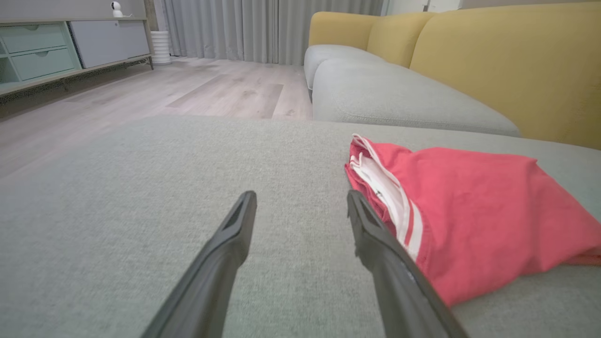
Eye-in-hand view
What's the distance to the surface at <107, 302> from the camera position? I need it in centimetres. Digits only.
14.2
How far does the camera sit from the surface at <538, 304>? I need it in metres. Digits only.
0.154
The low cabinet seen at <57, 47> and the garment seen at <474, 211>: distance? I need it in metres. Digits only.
2.313
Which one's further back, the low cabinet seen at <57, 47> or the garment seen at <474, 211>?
low cabinet
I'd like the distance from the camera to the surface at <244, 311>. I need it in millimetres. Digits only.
144
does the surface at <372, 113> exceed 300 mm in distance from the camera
yes
